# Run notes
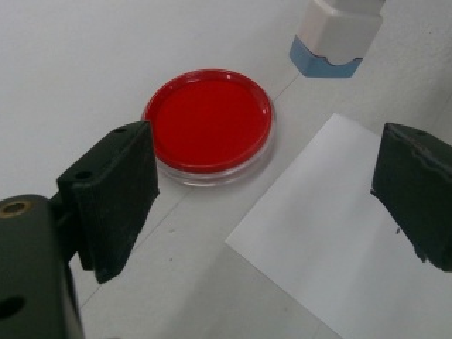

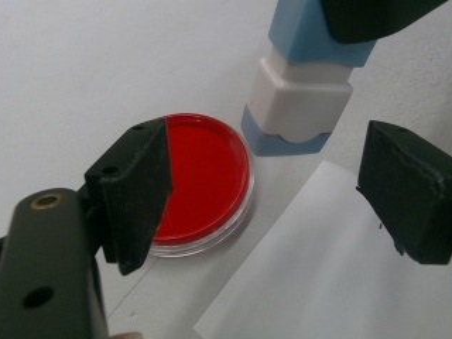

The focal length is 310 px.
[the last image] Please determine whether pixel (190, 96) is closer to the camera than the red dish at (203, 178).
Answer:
no
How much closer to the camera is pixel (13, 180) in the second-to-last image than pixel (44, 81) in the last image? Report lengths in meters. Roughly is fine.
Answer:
0.04 m
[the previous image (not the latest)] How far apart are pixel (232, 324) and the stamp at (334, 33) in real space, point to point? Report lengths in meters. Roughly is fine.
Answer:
0.12 m
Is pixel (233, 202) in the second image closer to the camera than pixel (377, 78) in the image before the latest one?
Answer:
yes
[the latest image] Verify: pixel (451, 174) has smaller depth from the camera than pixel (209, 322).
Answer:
yes
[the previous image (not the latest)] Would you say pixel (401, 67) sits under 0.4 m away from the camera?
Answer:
yes
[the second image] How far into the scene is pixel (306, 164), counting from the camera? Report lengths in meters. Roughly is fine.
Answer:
0.17 m
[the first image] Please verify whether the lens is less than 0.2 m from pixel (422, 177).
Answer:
yes
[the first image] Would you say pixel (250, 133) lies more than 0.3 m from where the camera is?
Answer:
no
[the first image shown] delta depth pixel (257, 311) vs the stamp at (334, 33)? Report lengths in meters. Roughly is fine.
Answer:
0.04 m
